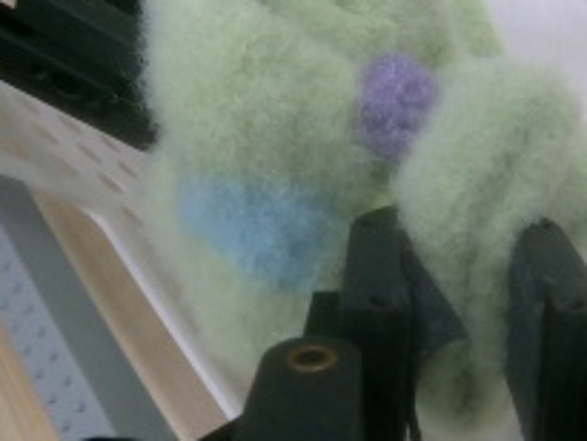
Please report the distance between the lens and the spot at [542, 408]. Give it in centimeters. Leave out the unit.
7.0

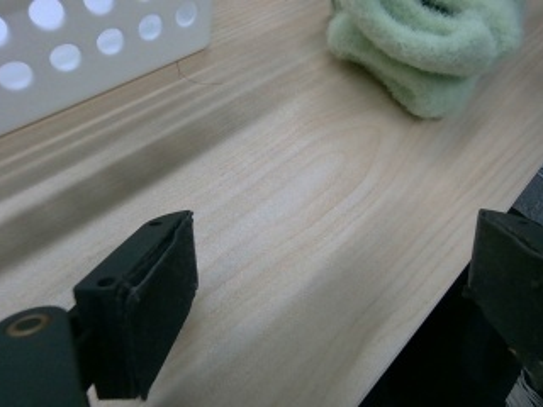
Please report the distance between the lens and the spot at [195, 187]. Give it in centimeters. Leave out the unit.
13.1

